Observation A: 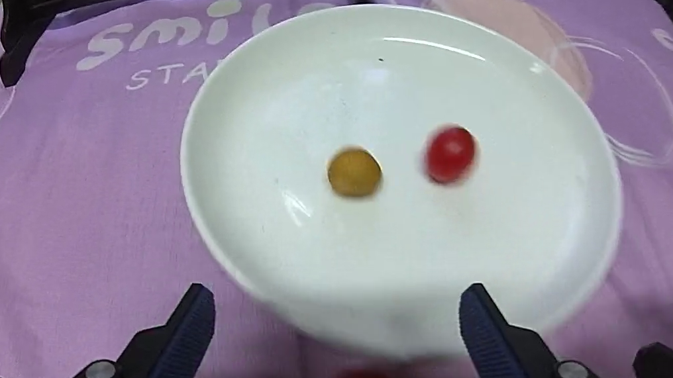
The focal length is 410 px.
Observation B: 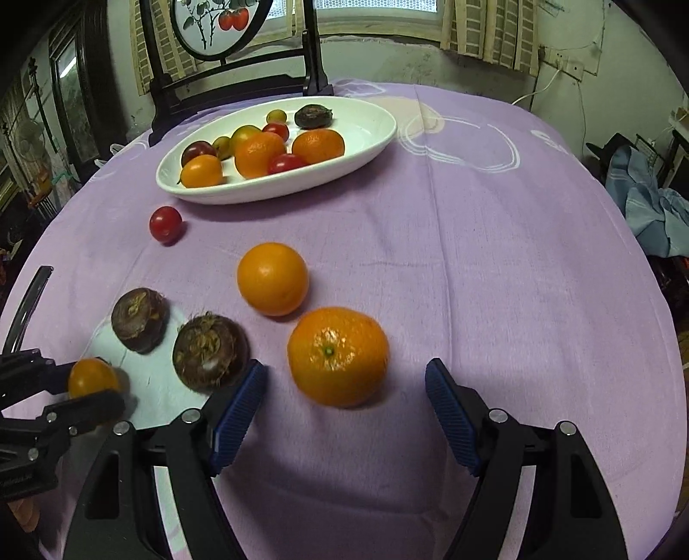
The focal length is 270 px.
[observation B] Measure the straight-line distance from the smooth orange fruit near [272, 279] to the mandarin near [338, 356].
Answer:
That's roughly 49 millimetres.
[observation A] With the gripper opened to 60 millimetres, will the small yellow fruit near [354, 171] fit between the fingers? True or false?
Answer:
True
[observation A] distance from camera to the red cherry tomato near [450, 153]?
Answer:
Roughly 210 millimetres.
